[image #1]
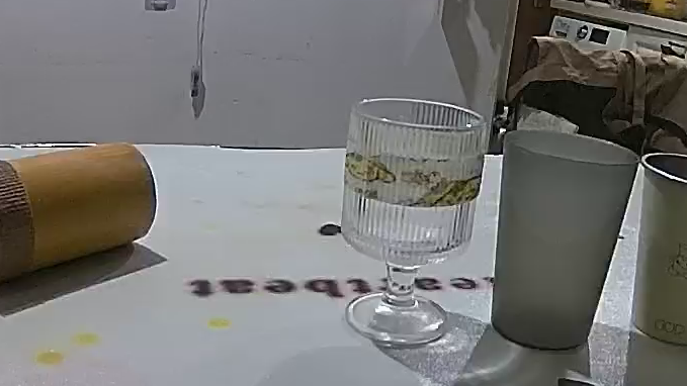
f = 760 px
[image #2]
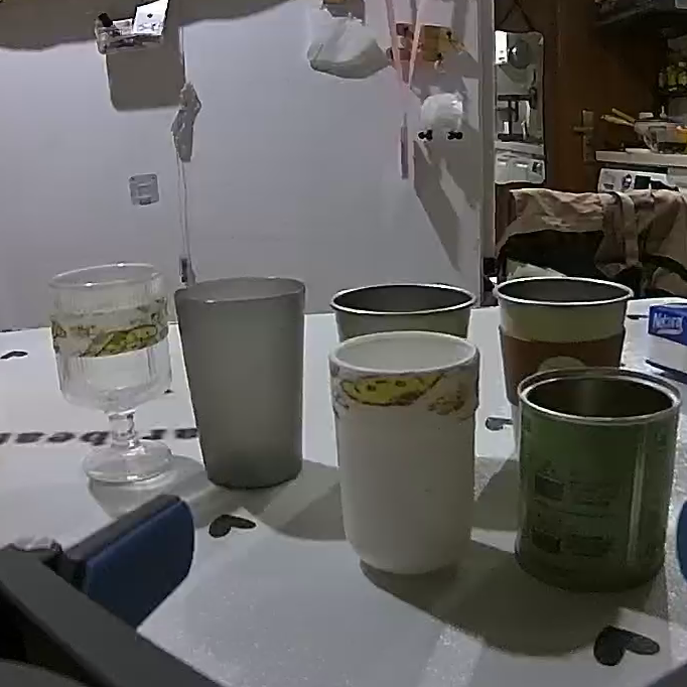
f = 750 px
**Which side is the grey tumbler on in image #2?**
left

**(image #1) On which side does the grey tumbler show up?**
right

